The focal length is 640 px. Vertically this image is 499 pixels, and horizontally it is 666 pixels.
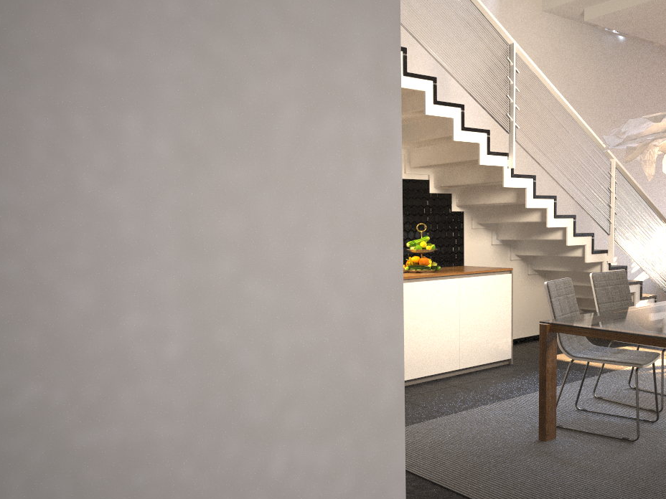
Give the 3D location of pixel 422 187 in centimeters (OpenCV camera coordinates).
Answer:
(83, -57, 590)

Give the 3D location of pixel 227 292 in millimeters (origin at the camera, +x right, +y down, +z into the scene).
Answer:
(-55, 22, 332)

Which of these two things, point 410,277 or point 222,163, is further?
point 410,277

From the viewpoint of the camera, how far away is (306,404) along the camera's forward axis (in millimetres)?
361

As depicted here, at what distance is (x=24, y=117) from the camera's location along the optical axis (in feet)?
0.91

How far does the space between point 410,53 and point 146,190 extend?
5.83 meters

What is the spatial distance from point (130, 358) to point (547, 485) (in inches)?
125

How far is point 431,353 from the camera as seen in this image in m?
5.19

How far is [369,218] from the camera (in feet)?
1.27

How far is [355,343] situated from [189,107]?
165mm

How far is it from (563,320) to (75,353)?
374cm

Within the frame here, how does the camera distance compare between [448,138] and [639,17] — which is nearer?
[448,138]

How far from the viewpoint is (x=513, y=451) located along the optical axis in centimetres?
352

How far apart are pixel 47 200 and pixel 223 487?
17 centimetres

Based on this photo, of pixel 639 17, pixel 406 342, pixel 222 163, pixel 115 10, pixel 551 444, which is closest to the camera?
pixel 115 10

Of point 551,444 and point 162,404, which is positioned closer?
point 162,404

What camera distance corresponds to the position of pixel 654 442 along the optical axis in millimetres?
3616

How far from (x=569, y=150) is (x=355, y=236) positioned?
5733 millimetres

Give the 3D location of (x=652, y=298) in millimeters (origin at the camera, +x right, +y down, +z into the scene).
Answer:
(3378, 519, 6654)

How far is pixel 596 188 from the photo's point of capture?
5.90 meters

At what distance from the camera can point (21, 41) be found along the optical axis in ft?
0.90

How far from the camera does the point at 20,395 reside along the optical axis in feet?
0.90

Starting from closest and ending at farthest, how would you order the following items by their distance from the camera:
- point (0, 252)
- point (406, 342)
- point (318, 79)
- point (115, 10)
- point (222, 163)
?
point (0, 252)
point (115, 10)
point (222, 163)
point (318, 79)
point (406, 342)
